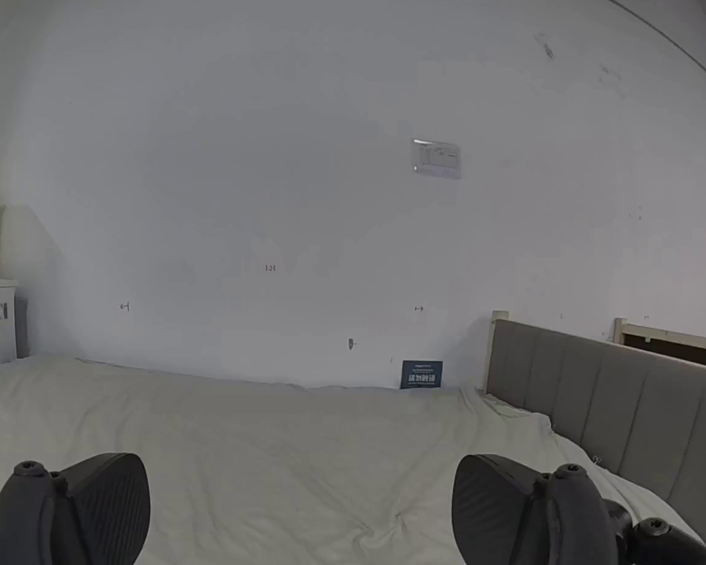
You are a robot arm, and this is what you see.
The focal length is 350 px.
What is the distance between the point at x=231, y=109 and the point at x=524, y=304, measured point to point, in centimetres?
154.2 cm
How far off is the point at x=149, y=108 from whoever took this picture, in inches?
51.0 in
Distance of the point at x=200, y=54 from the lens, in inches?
52.0 in
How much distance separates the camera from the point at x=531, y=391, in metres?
0.999 m
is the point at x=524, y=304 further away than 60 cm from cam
yes
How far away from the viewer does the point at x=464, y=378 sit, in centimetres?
142.4 cm
